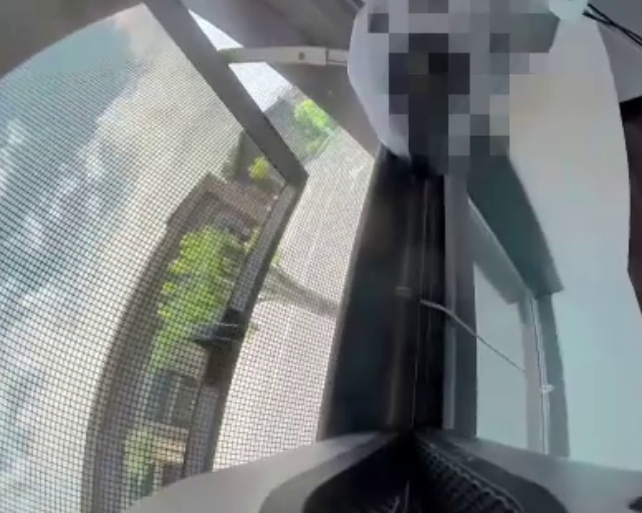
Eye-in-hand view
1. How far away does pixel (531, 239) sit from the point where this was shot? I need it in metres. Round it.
Approximately 0.54 meters.
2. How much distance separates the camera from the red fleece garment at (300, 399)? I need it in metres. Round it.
I don't see a red fleece garment.
